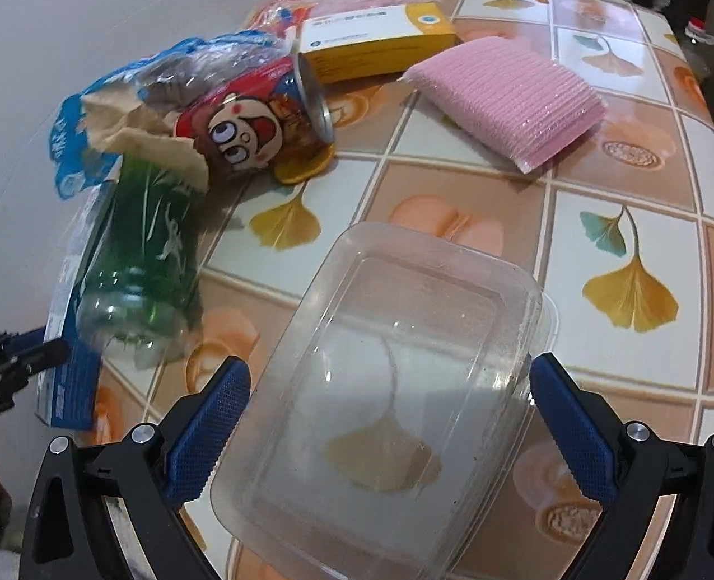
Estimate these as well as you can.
is the camera less than 8 centimeters away from the point at (489, 403)
Reply YES or NO. NO
Checking: how far is the point at (175, 276) from the point at (553, 377)? Answer in a sentence. The distance separating the point at (175, 276) and the point at (553, 377) is roughly 19 centimeters.
What's the camera depth reading for the point at (175, 276)? Answer in a sentence. In this image, the depth of the point at (175, 276) is roughly 18 centimeters.
Compute the depth of the point at (236, 241) in camera coordinates. Answer in a sentence. In camera coordinates, the point at (236, 241) has a depth of 21 centimeters.
Distance from the point at (308, 42) to the point at (464, 58)? Answer in a sentence. Measured point to point, the point at (464, 58) and the point at (308, 42) are 12 centimeters apart.
